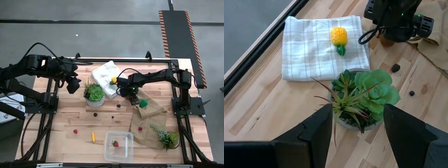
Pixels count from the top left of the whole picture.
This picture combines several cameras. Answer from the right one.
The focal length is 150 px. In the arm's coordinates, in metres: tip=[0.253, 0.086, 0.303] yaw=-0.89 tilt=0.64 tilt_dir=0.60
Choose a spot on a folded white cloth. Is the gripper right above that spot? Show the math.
Folded white cloth: at (313, 51)
Spot straight below the gripper: (346, 123)
Gap right in the image: about -0.091 m
Gap up in the image: about 0.207 m
Image right, in the arm's axes = (cos(yaw), sin(yaw)) = (cos(-0.89), sin(-0.89)) = (0.629, -0.777)
Image up, in the arm's axes = (-sin(yaw), cos(yaw)) = (0.777, 0.629)
Move = gap right * image right + gap up * image up = -0.091 * (0.629, -0.777) + 0.207 * (0.777, 0.629) = (0.104, 0.201) m
Goal = tip + move = (0.253, 0.086) + (0.104, 0.201) = (0.357, 0.287) m
Distance to move = sqrt(0.104^2 + 0.201^2) = 0.226 m
Lined up (within 0.02 m)? 0.226 >= 0.02, so no
